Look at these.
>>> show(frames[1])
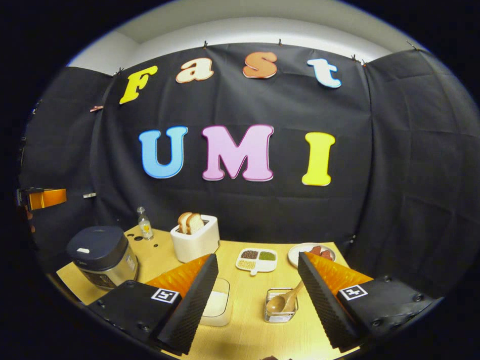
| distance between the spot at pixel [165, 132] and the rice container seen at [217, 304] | 94.2 centimeters |
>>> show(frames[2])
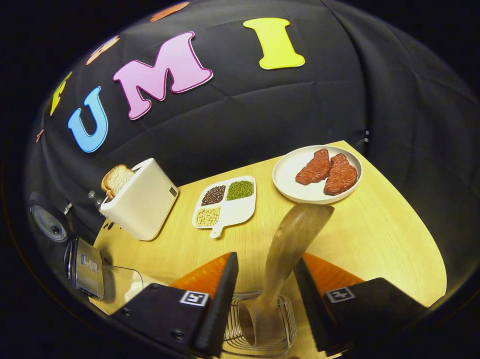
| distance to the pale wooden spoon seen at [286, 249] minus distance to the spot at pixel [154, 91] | -35.1 centimeters |
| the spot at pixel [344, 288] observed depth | 5.4 centimeters |
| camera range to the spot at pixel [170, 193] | 47.3 centimeters |
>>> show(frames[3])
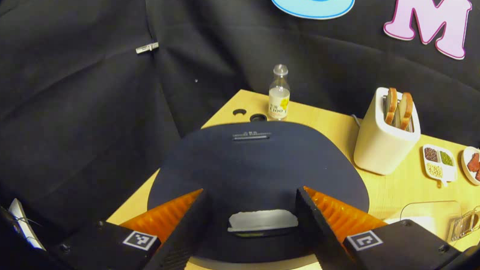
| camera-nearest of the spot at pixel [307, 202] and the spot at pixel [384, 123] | The spot at pixel [307, 202] |
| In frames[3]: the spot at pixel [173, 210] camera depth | 12.6 centimeters |
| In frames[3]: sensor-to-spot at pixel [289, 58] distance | 58.7 centimeters |
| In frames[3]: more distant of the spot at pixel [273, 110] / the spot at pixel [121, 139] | The spot at pixel [121, 139] |
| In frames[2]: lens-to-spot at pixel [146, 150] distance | 56.6 centimeters |
